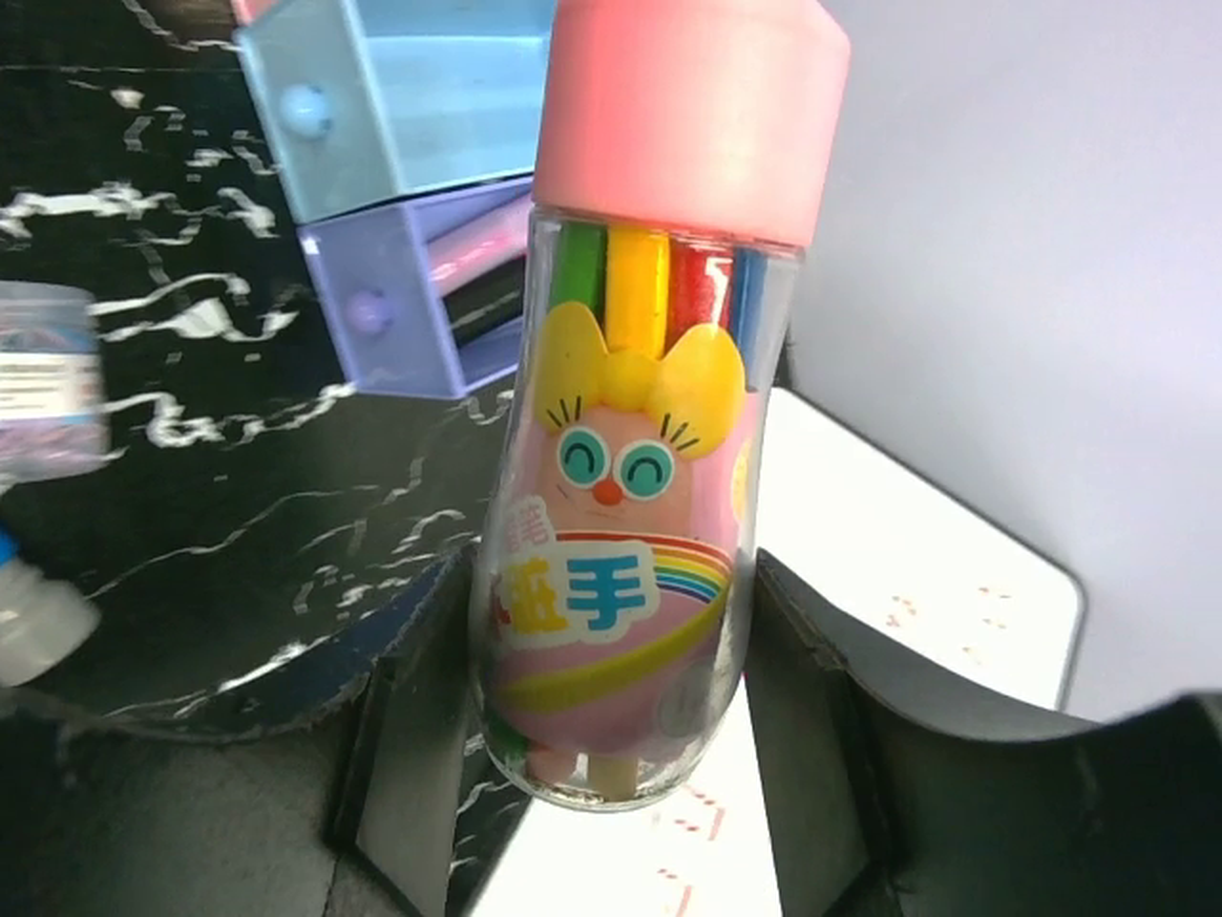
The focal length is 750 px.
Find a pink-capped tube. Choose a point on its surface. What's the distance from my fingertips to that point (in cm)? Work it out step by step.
Where the fingertips would meet: at (609, 564), depth: about 14.9 cm
Pink-capped tube: at (690, 109), depth: about 9.1 cm
Ahead = object depth - fingertip depth = 9.1 - 14.9 = -5.8 cm
Right of the fingertips: about 1.1 cm
Down from the fingertips: about -6.3 cm
Distance = sqrt(ahead^2 + right^2 + down^2) = sqrt((-5.8)^2 + 1.1^2 + (-6.3)^2) = 8.6 cm
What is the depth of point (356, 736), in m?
0.076
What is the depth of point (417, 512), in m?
0.366
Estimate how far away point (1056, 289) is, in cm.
49.3
